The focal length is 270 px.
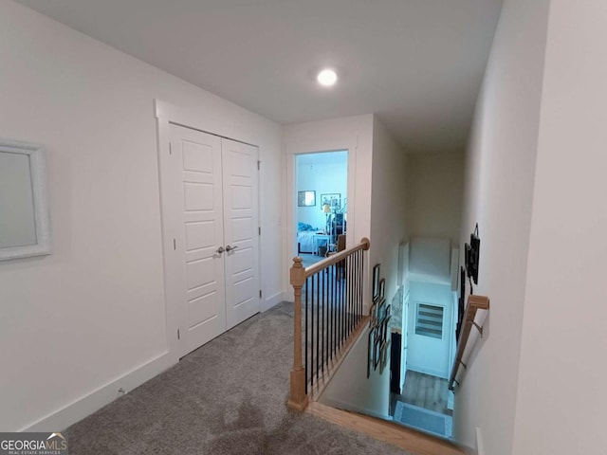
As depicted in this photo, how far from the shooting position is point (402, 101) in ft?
9.40

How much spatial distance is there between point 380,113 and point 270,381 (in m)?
2.99

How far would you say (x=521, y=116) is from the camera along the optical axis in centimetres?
98

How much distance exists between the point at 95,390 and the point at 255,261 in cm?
189

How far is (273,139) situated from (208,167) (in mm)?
1217

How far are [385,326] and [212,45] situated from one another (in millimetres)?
4327

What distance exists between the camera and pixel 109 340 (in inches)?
75.9

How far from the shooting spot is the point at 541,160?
2.52ft

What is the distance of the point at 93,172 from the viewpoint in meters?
1.83

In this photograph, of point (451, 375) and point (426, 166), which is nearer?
point (451, 375)

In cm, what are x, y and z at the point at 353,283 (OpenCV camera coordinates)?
(57, 65, 316)

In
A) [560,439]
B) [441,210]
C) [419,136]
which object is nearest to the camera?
[560,439]

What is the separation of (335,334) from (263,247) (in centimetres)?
141

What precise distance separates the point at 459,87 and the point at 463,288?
209 centimetres

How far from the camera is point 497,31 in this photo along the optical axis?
1.60 m

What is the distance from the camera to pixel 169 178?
2.31 m

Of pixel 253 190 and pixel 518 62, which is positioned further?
pixel 253 190

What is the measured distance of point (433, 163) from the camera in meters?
5.90

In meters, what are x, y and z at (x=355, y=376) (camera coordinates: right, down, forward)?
(0.56, 1.61, 2.96)

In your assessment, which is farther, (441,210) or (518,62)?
(441,210)

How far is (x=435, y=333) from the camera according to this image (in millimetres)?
6559

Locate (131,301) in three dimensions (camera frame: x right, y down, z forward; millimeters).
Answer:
(-1299, 562, 2068)

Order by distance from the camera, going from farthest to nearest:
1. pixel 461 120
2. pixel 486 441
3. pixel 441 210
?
pixel 441 210 > pixel 461 120 > pixel 486 441
